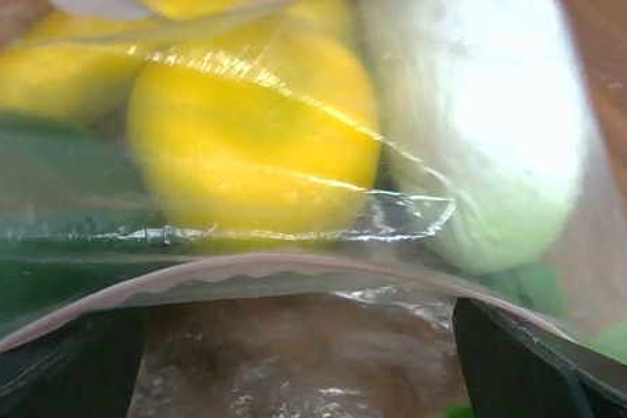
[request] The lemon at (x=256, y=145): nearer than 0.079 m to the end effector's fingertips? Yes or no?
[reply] Yes
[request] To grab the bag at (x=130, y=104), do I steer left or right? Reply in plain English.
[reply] From the hand's current position, the bag at (x=130, y=104) is to the left.
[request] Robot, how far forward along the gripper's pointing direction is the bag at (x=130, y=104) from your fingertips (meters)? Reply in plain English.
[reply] Depth-wise, along the approach, the bag at (x=130, y=104) lies in front of the fingers by 0.048 m.
